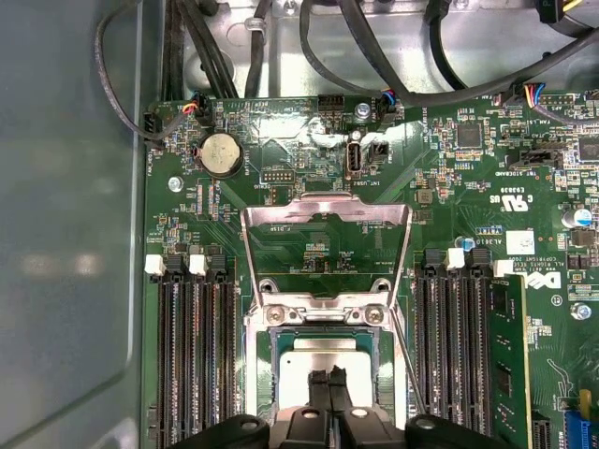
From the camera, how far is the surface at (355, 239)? roughly 18.1 centimeters
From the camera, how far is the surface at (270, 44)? roughly 20.6 centimeters
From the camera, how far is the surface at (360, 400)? roughly 16.7 centimeters
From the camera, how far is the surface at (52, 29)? roughly 12.7 centimeters
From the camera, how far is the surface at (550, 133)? roughly 18.0 centimeters
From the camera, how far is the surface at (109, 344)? roughly 16.0 centimeters
